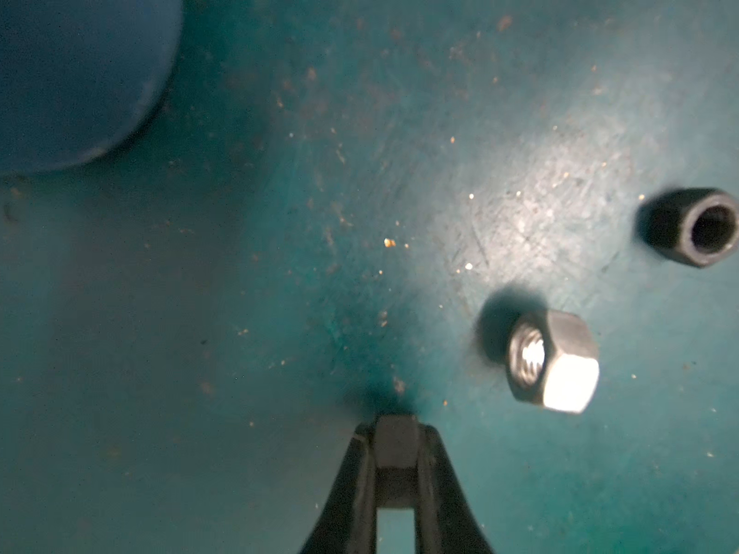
Taking the pinched nut near (393, 456) as the reference point, is the silver nut near (554, 359) to the right or to the left in the picture? Answer: right
Do you think the silver nut near (554, 359) is narrow enough for the gripper fingers if they open to 4 centimeters? Answer: yes
To put the silver nut near (554, 359) at the pinched nut near (393, 456), which way in the frame must it move? Answer with up or down. Answer: down
